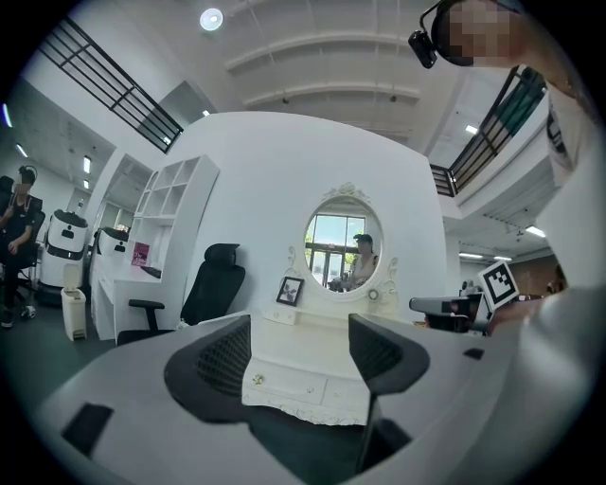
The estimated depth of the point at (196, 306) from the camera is seventy-seven centimetres.
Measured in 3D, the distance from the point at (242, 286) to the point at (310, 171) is ninety-five centimetres.
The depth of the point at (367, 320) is seven centimetres.
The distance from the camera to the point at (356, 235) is eighty-two centimetres.
